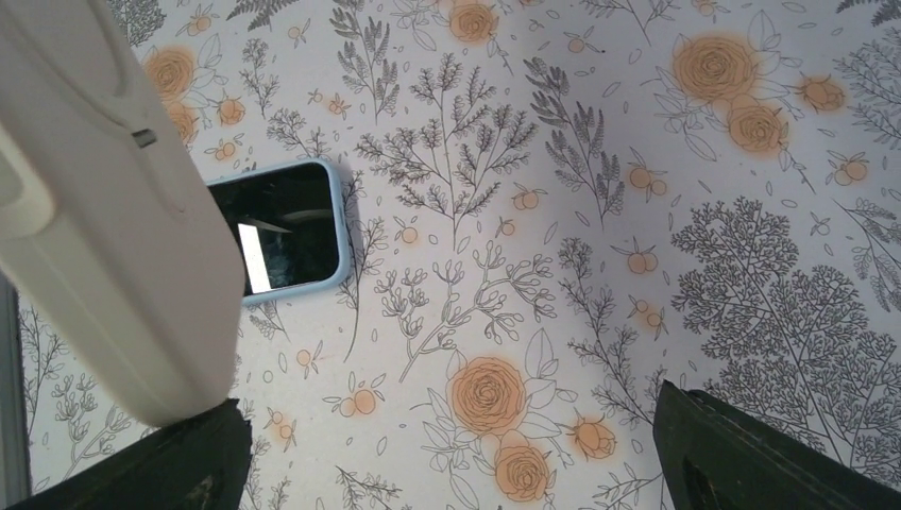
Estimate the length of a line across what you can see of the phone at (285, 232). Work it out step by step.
True span: about 7.5 cm
Edges: (270, 167), (299, 292)
Apparent span = sqrt((299 - 270)^2 + (292 - 167)^2) = 128 px
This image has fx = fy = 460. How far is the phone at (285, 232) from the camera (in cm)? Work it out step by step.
Distance from the camera = focal length * true span / apparent span = 460 * 7.5 / 128 = 27.0 cm
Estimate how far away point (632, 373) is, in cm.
22.9
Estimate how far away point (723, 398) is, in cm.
22.1
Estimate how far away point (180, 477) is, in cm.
7.4
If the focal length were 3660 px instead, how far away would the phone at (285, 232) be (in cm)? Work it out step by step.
Distance from the camera = focal length * true span / apparent span = 3660 * 7.5 / 128 = 214.5 cm
